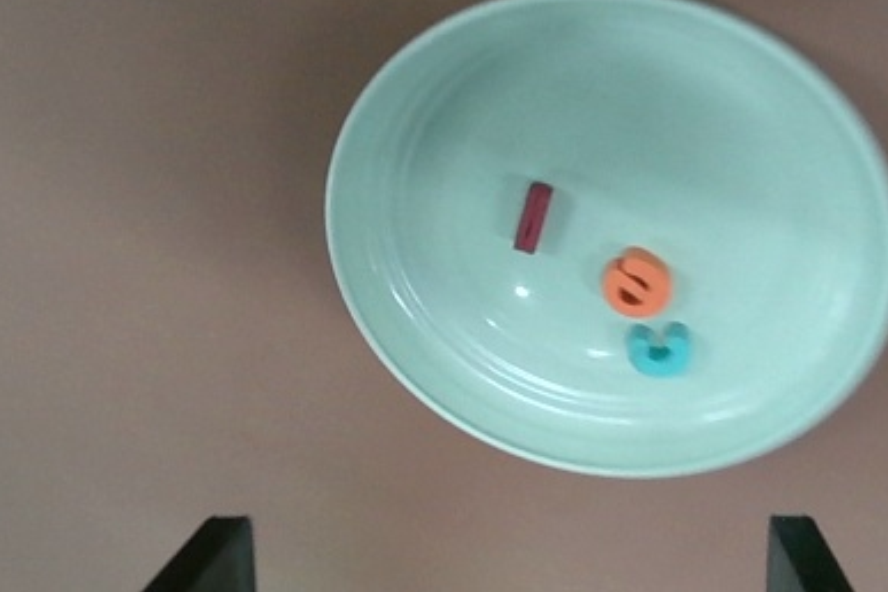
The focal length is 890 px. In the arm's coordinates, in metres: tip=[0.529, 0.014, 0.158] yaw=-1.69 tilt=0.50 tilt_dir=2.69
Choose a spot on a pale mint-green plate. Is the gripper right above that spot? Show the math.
Pale mint-green plate: pixel (687, 138)
Where the gripper would land: (622, 128)
Offset right in the picture ≈ 0.022 m
Offset up in the picture ≈ -0.001 m
Picture right, in the arm's axes = (cos(yaw), sin(yaw)) = (cos(-1.69), sin(-1.69)) = (-0.119, -0.993)
Picture up, in the arm's axes = (-sin(yaw), cos(yaw)) = (0.993, -0.119)
Move = offset right * picture right + offset up * picture up = 0.022 * (-0.119, -0.993) + (-0.001) * (0.993, -0.119) = (-0.004, -0.022) m
Target = tip + move = (0.529, 0.014) + (-0.004, -0.022) = (0.525, -0.008) m
Distance to move = sqrt((-0.004)^2 + (-0.022)^2) = 0.022 m
Lined up (within 0.02 m)? 0.022 >= 0.02, so no
